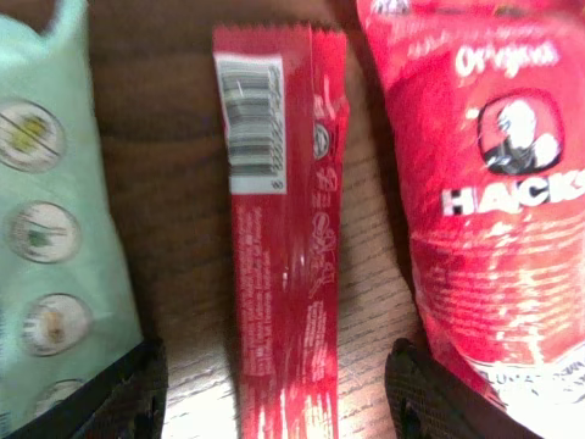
distance from camera to pixel (x=366, y=248) in cm? Answer in JSON. Answer: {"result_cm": 10.9}
Pixel (x=168, y=266) and pixel (x=71, y=49): which one is nearer to the camera? Answer in JSON. Answer: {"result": "pixel (x=71, y=49)"}
distance from camera to pixel (x=124, y=199) in cm? Answer in JSON. Answer: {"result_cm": 9.1}
